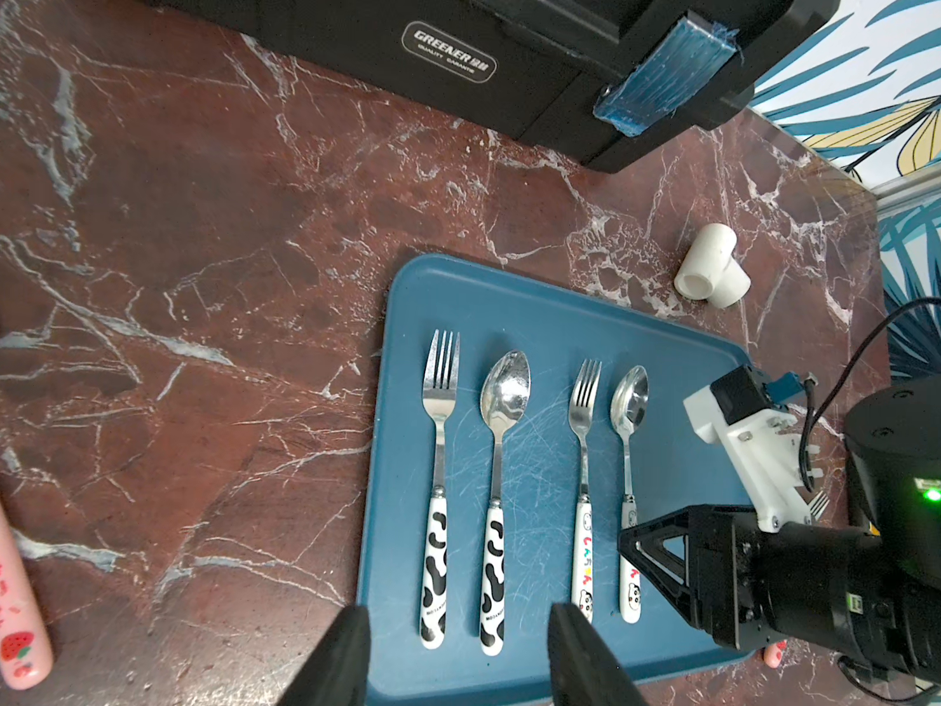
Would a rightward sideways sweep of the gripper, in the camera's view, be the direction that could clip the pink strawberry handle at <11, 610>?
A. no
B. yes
A
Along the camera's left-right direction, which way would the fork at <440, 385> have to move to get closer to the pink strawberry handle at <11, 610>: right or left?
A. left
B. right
A
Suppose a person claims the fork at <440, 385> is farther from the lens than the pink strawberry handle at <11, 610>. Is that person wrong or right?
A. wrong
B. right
B
